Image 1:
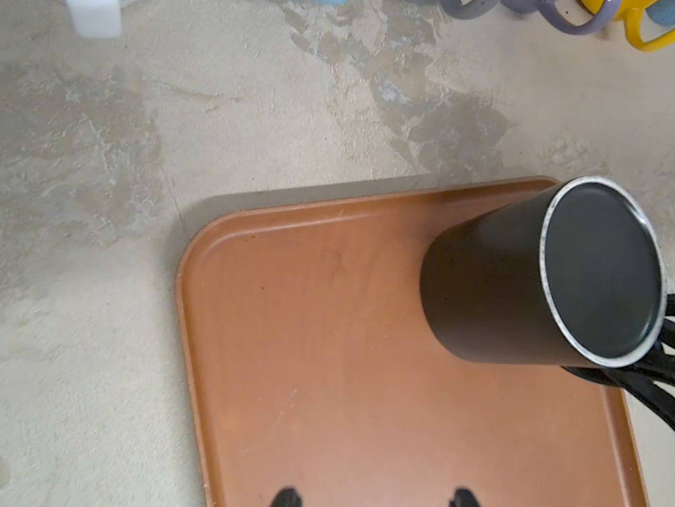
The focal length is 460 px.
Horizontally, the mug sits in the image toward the right.
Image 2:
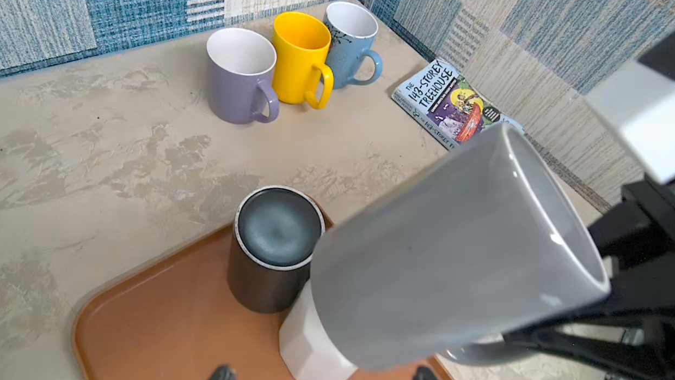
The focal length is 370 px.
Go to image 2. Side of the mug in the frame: right.
